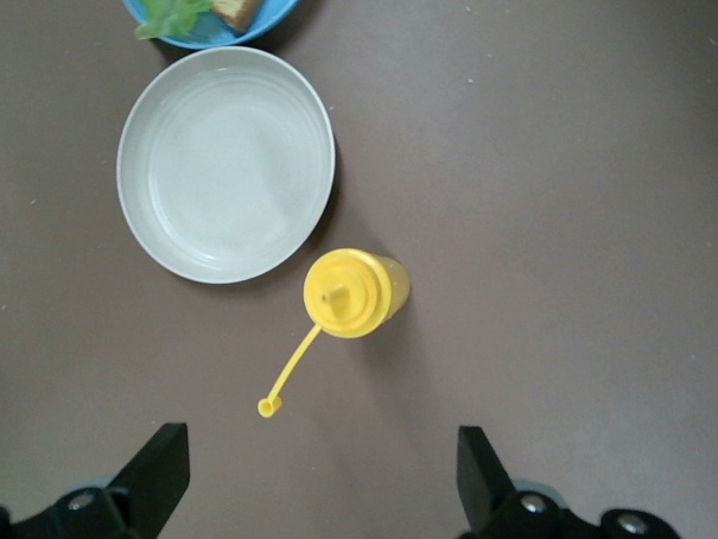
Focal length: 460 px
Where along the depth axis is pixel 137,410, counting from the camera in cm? 42.4 cm.
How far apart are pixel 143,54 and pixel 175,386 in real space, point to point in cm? 31.1 cm.
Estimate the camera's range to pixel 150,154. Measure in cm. 41.0 cm.
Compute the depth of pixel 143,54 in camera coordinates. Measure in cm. 42.8 cm.
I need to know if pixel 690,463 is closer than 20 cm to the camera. Nope.
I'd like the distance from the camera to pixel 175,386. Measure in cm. 41.5 cm.
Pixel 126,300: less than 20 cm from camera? Nope.
